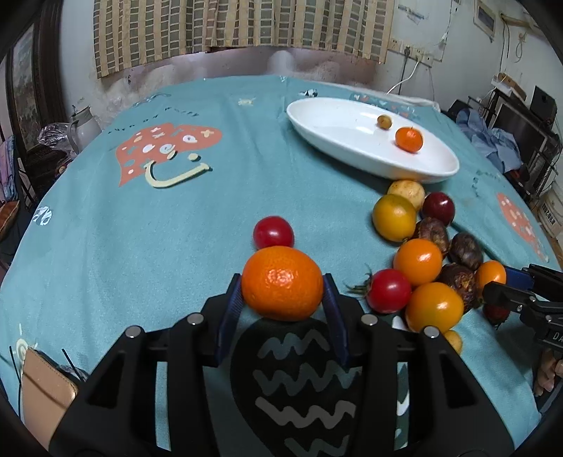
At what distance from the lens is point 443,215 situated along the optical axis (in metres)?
0.170

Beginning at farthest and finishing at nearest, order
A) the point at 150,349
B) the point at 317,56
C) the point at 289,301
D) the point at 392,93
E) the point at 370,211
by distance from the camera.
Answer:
1. the point at 392,93
2. the point at 317,56
3. the point at 370,211
4. the point at 289,301
5. the point at 150,349

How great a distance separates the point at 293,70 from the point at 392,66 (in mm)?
564

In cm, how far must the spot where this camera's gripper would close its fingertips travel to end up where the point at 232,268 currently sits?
3.7

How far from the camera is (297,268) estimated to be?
0.106 metres

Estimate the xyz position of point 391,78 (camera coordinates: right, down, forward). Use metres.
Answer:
(0.617, -0.815, 0.895)

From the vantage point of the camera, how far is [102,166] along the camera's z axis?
19.8 cm

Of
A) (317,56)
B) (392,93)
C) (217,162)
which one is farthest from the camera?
(392,93)

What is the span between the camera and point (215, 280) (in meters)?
0.137

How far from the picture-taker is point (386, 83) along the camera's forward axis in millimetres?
921

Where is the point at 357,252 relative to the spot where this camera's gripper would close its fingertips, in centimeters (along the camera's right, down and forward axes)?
(6.0, -1.2, 3.1)

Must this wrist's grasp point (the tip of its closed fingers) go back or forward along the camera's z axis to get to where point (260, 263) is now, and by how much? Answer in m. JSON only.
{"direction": "back", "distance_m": 0.023}

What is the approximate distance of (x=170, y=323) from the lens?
11.3 cm

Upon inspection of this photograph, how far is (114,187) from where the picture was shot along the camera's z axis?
0.585 ft

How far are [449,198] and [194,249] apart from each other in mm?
244

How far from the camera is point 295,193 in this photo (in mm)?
199

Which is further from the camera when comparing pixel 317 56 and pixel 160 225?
pixel 317 56

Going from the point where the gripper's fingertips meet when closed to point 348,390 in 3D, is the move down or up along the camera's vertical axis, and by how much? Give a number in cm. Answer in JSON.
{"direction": "down", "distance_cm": 6.3}

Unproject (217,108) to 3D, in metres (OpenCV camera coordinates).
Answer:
(-0.108, -0.195, 0.319)

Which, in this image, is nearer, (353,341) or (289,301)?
(353,341)

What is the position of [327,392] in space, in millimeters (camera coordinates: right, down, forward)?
(27, 96, 93)

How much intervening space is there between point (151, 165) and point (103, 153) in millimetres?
115

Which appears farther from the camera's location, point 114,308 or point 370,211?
point 370,211

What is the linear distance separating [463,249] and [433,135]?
9.52 inches

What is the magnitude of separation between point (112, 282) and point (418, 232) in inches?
9.85

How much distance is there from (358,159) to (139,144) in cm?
27.0

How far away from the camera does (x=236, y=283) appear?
0.108 m
